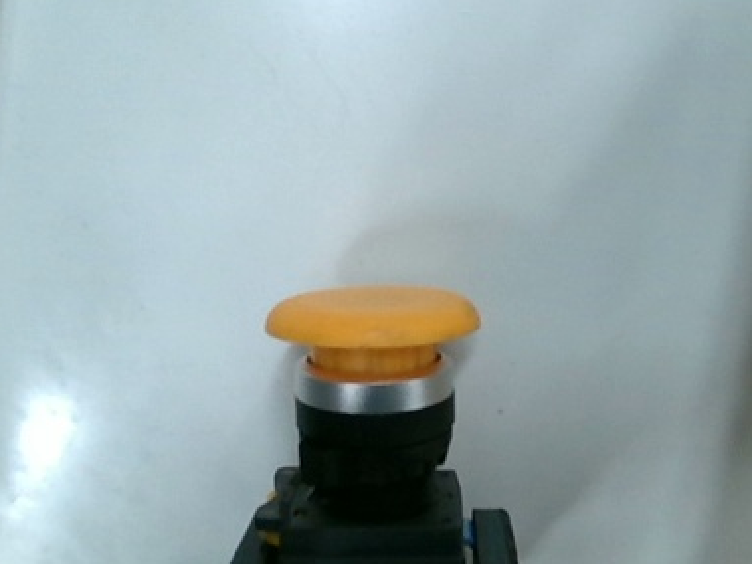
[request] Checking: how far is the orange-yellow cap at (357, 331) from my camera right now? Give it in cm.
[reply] The orange-yellow cap at (357, 331) sits about 13.9 cm away.
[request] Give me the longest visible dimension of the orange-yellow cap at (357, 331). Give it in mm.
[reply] 39 mm end to end.
